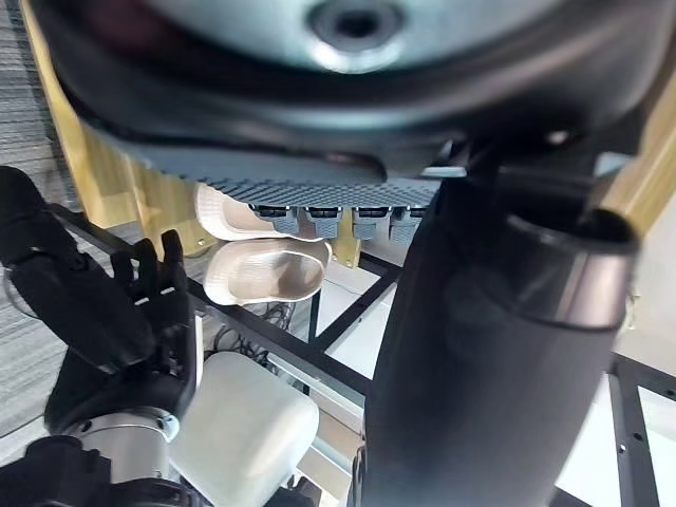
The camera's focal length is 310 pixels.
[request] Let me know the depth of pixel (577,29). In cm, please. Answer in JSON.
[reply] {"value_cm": 3.2}
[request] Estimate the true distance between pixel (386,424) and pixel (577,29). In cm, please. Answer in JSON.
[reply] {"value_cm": 6.8}
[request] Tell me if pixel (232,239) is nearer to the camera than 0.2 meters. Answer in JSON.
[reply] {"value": false}
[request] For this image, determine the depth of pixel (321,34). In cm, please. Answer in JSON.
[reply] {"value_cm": 3.6}
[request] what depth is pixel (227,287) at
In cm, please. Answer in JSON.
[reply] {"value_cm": 38.1}
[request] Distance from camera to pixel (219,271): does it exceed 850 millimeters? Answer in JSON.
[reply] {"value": false}
